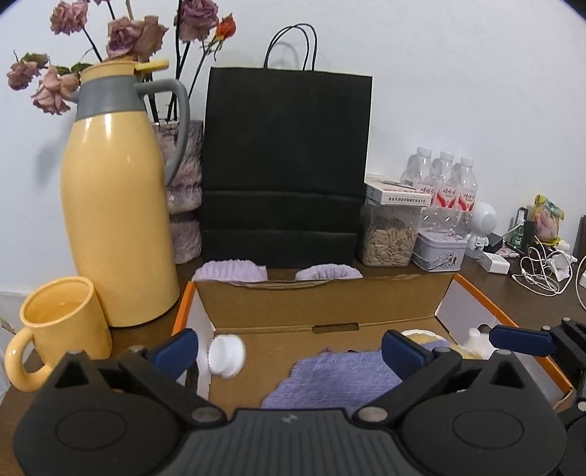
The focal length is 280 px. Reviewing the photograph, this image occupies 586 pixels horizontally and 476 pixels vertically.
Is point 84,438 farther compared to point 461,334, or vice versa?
point 461,334

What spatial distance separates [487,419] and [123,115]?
1.153 feet

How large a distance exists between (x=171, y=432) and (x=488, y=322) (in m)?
0.331

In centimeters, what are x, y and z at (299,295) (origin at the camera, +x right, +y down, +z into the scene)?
(0.7, 6.2, 30.1)

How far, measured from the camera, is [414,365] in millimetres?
97

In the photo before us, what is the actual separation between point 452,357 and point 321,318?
0.800ft

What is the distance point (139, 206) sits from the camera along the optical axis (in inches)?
10.71

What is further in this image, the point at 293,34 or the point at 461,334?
the point at 293,34

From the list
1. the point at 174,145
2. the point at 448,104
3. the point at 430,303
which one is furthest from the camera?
the point at 448,104

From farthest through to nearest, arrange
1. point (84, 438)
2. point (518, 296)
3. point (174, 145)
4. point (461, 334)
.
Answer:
1. point (518, 296)
2. point (174, 145)
3. point (461, 334)
4. point (84, 438)

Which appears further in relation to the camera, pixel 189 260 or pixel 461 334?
pixel 189 260

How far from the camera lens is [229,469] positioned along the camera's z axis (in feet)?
0.125

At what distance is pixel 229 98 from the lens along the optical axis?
38.1 centimetres

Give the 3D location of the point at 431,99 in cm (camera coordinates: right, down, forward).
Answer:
(29.6, -30.6, 50.5)

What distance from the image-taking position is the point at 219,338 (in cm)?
27.6

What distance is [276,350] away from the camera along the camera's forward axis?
11.17 inches

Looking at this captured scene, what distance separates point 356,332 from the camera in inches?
12.52

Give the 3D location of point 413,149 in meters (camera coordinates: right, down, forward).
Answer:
(0.255, -0.192, 0.545)

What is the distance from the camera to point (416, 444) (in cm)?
4.3

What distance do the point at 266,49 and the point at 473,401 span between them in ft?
1.847

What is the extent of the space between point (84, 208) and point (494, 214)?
0.762 metres

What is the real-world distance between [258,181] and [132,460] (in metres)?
0.414

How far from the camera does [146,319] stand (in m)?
0.301
